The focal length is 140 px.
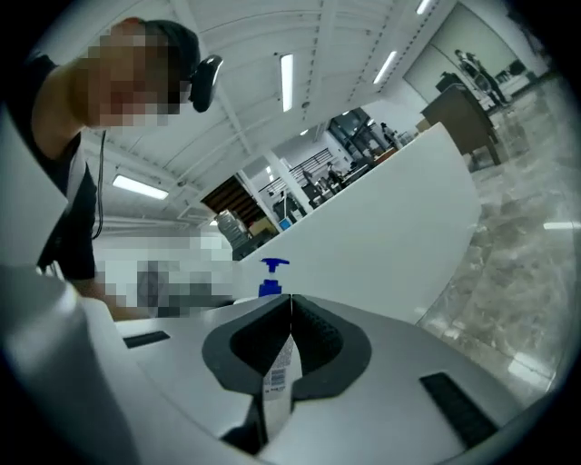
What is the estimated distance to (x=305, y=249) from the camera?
953 millimetres

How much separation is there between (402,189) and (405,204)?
0.14 m

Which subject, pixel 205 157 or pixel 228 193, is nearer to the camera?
pixel 205 157

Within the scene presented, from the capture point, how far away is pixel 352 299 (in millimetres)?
819

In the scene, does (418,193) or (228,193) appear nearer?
(418,193)

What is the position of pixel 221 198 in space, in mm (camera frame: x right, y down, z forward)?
(-2230, -926, 4026)

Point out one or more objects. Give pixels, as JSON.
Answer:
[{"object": "thin white barcoded packet", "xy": [278, 386]}]

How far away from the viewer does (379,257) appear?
829 mm

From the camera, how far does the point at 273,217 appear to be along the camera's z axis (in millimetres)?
3715

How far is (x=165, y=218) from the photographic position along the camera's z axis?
3036 millimetres

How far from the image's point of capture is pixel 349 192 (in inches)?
39.86

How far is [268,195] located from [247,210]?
2.999ft

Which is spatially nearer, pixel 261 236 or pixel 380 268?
pixel 380 268

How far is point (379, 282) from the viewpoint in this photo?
79.1 centimetres

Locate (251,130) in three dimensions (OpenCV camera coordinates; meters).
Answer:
(-0.947, -2.280, 2.758)

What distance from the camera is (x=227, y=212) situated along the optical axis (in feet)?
11.74

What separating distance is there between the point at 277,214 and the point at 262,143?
203.9 centimetres

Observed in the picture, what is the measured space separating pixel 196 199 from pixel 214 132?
194.0 cm
